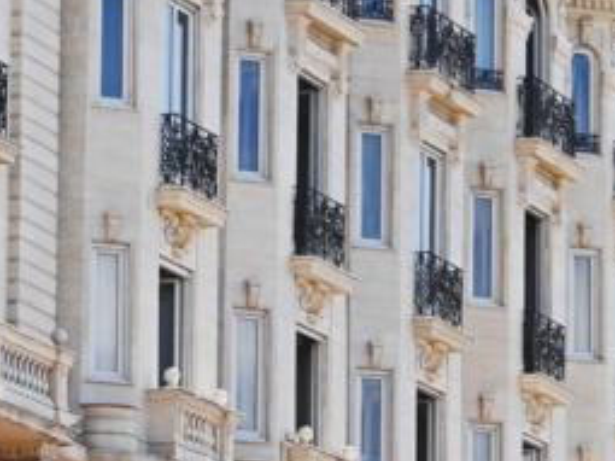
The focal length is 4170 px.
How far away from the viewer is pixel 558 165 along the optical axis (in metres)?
72.0

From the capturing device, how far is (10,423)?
173 ft

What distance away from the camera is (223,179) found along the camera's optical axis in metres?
61.1

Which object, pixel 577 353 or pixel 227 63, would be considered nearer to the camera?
pixel 227 63

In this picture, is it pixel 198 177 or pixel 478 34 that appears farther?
pixel 478 34

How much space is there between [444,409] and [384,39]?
20.1 feet

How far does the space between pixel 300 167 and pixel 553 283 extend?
9783 mm

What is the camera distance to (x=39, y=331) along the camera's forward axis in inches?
2199

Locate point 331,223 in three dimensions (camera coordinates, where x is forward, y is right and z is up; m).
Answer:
(63.81, 0.37, 0.11)

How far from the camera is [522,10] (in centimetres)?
7186

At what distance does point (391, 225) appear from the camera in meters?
66.1

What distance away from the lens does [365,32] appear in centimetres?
6538

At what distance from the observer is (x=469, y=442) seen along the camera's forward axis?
69251 mm

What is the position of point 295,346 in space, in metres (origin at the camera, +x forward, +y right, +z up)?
(62.72, -0.18, -1.74)

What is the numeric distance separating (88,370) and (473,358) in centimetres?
1392

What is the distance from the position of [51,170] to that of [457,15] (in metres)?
13.9

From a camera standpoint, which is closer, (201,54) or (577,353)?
(201,54)

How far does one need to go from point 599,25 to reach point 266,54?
13.9 m

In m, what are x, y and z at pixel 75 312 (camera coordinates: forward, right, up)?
(56.94, -3.15, -1.12)

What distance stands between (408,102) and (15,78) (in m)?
12.0

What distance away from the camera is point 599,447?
73962 millimetres
